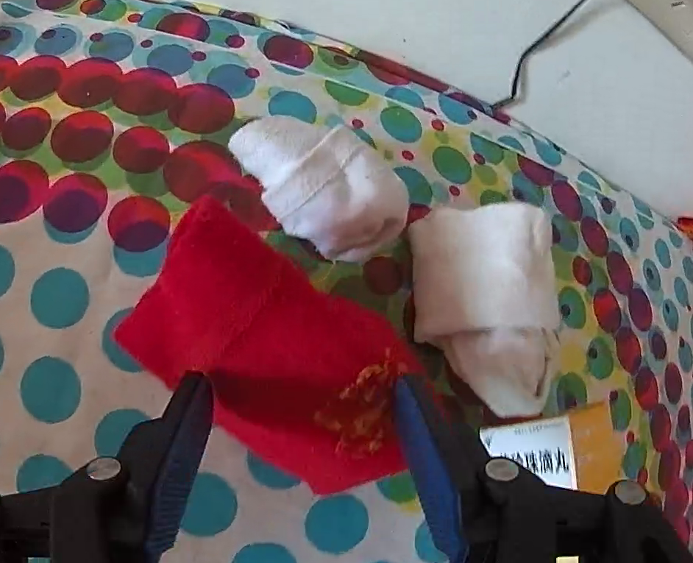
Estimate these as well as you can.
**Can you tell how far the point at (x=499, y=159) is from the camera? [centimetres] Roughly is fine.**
About 25 cm.

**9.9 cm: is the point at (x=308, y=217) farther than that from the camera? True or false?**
true

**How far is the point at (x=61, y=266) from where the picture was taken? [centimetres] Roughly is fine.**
Close to 15 cm.

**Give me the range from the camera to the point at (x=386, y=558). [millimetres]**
It's roughly 153 mm from the lens.

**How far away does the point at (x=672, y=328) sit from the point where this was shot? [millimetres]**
The point at (x=672, y=328) sits about 260 mm away.

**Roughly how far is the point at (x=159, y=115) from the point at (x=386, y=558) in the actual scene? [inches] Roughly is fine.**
That's roughly 8 in.

